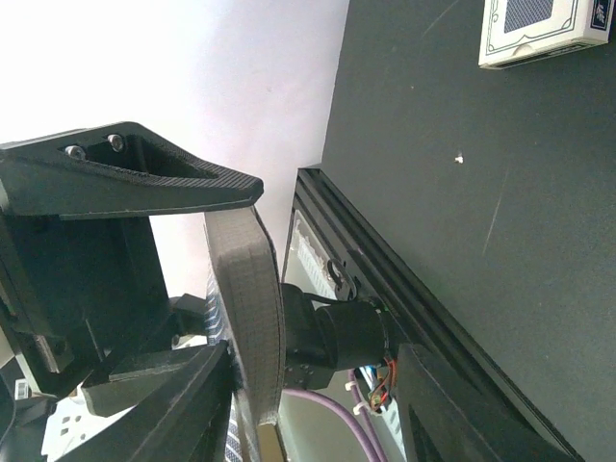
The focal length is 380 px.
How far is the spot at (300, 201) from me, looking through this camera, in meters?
0.61 meters
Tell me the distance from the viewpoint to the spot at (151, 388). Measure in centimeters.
15 centimeters
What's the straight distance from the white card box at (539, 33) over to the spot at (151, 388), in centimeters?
25 centimeters
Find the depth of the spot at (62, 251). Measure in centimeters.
14 centimeters
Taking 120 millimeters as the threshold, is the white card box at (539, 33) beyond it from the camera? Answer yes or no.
yes
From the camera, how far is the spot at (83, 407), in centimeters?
34 centimeters
